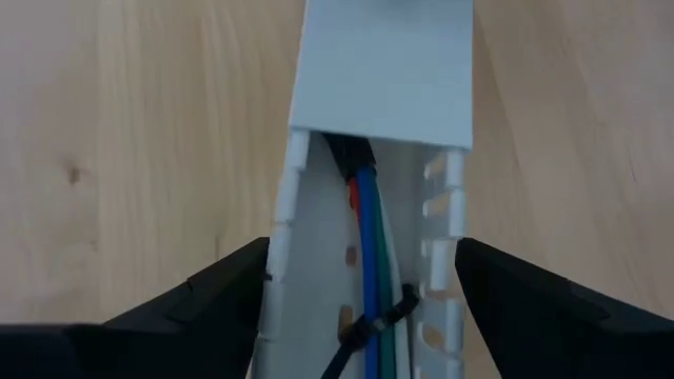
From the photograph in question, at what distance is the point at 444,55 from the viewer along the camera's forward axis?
0.10 m

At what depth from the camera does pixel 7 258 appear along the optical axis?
0.12 metres

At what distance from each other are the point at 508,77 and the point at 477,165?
0.05m

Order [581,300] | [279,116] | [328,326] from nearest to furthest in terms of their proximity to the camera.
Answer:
[581,300], [328,326], [279,116]

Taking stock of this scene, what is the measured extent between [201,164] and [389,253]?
0.262 ft

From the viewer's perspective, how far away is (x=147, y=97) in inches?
5.44

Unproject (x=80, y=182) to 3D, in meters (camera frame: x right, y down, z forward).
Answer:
(-0.099, -0.004, 0.128)

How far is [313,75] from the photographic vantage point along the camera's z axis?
9.5cm

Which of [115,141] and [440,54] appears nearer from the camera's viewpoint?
[440,54]

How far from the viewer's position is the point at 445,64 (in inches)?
3.92

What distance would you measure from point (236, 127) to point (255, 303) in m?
0.08

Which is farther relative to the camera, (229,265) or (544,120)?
(544,120)

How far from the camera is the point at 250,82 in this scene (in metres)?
0.14

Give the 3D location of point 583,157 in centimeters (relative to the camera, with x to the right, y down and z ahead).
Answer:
(10.6, -1.5, 14.7)

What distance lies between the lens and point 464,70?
100 millimetres

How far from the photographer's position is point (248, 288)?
0.08 metres

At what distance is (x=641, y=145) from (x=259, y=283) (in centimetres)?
17.3
